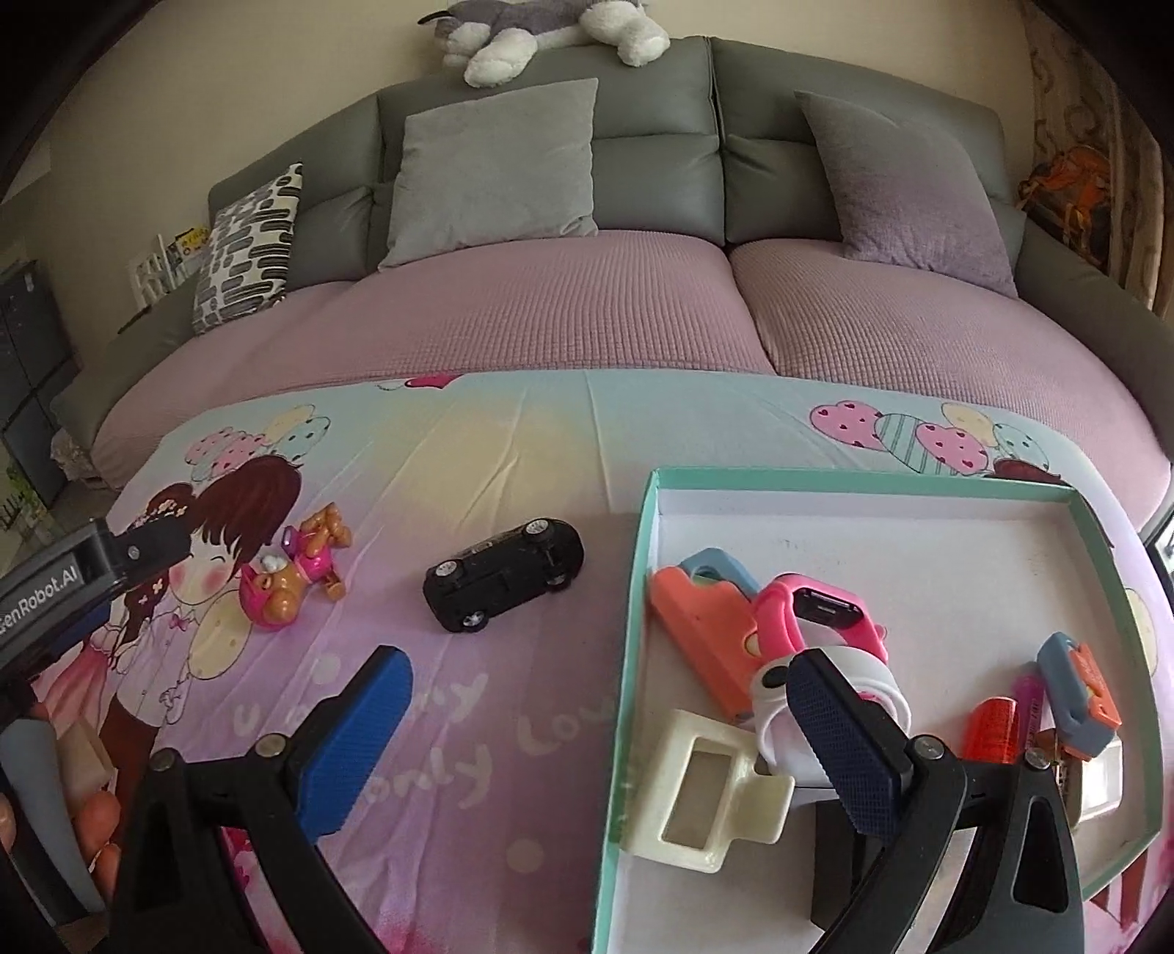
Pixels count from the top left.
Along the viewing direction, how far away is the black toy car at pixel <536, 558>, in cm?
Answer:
About 20.0 cm from the camera.
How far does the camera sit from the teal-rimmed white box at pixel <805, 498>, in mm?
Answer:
Somewhere near 208 mm.
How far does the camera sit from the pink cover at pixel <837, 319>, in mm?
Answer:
The pink cover at pixel <837, 319> sits about 398 mm away.
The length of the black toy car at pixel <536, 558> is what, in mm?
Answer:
Approximately 74 mm.
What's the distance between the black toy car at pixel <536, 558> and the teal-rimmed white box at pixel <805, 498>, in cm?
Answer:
It comes to 13.4 cm.
